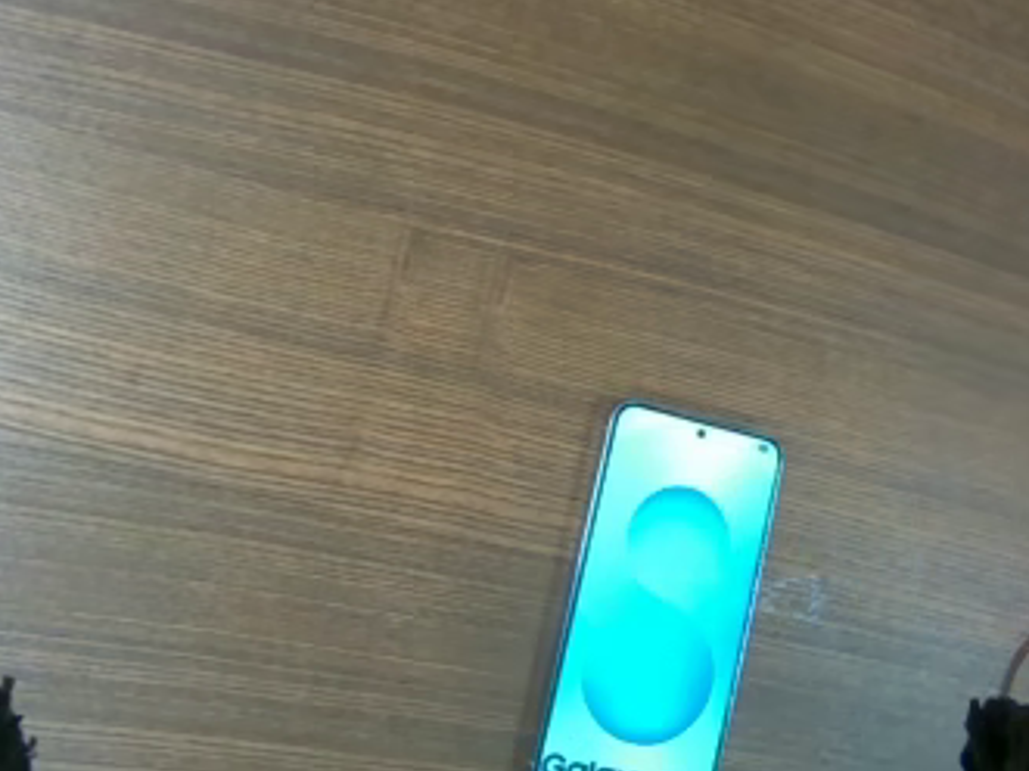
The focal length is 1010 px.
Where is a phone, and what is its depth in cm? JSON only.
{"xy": [688, 474], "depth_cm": 37.6}
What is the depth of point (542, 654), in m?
0.367
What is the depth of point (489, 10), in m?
0.374
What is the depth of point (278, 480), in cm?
34.6
